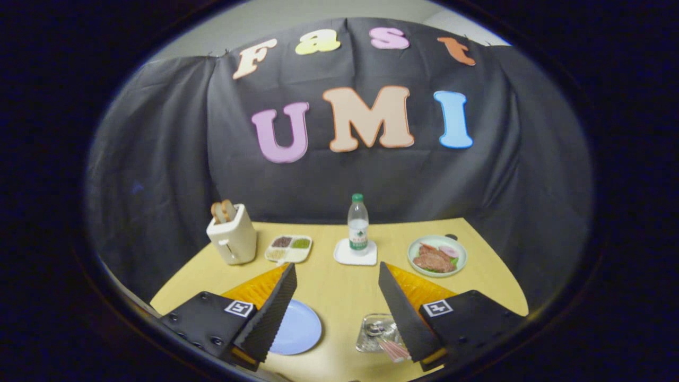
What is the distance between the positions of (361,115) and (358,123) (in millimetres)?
43

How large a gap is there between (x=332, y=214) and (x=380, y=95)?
0.630 meters

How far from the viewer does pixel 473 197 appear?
643 millimetres

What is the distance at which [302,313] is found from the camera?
1.046ft

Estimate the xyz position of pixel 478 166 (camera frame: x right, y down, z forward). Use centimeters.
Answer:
(59.2, -15.7, 58.5)

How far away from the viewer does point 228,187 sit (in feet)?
2.739

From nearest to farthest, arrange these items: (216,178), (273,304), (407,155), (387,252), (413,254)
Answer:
(273,304) → (413,254) → (387,252) → (407,155) → (216,178)

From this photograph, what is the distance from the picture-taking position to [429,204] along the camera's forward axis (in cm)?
70.1

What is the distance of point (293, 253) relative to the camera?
1.827ft

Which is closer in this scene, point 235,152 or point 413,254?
point 413,254

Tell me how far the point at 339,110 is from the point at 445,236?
70.9cm

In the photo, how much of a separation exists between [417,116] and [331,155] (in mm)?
403

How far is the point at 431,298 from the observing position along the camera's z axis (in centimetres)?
7.7

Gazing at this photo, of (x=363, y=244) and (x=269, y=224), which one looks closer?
(x=363, y=244)

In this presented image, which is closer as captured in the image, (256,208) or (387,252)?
(387,252)

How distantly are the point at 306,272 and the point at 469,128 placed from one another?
0.892 meters

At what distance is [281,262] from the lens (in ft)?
1.660

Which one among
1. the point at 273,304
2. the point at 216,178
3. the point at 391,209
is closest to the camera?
the point at 273,304

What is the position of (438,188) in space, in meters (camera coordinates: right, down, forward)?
(0.405, -0.048, 0.665)

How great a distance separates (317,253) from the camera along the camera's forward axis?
57.7 centimetres

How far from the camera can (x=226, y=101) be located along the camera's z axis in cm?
65.1

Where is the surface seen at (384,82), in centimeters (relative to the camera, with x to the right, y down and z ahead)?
(16.8, -54.6, 55.0)

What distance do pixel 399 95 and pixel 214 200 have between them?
1.180m
